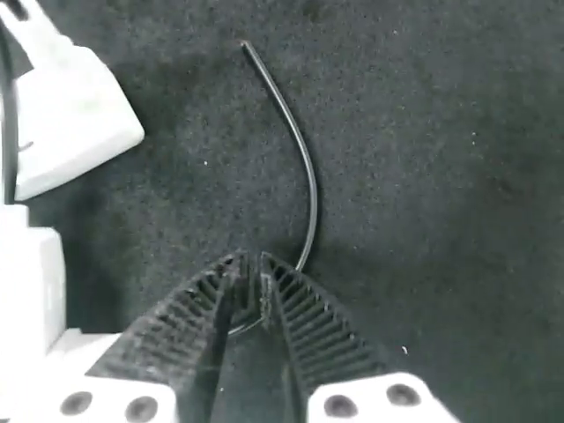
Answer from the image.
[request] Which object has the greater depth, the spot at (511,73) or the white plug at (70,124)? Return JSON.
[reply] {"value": "spot at (511,73)"}
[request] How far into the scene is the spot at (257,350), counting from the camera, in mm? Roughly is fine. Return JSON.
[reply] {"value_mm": 155}
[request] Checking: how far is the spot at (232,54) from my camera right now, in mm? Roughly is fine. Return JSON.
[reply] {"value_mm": 167}
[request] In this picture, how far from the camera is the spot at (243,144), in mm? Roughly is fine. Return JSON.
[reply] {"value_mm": 165}
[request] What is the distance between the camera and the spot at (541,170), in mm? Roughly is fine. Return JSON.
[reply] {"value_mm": 171}
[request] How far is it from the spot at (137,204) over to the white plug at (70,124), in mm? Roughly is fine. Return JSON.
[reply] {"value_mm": 38}
